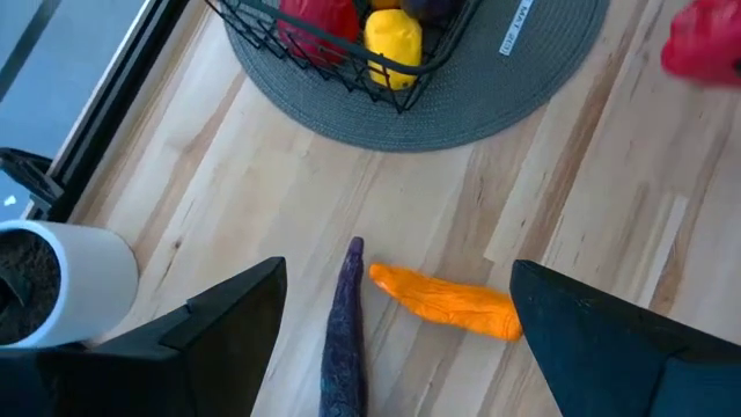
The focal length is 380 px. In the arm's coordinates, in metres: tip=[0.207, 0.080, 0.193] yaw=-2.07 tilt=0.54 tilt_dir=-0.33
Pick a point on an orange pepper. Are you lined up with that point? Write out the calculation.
Orange pepper: at (446, 300)
Going straight down, the gripper lands at: (411, 279)
Gap right in the image ≈ 0.026 m
Gap up in the image ≈ -0.015 m
Image right, in the arm's axes = (cos(yaw), sin(yaw)) = (cos(-2.07), sin(-2.07)) = (-0.479, -0.878)
Image up, in the arm's axes = (-sin(yaw), cos(yaw)) = (0.878, -0.479)
Move = gap right × image right + gap up × image up = 0.026 × (-0.479, -0.878) + (-0.015) × (0.878, -0.479) = (-0.026, -0.016) m
Target = tip + move = (0.207, 0.080) + (-0.026, -0.016) = (0.181, 0.064) m
Length of the move = √((-0.026)² + (-0.016)²) = 0.031 m
Lined up (within 0.02 m)? 0.031 ≥ 0.02, so no
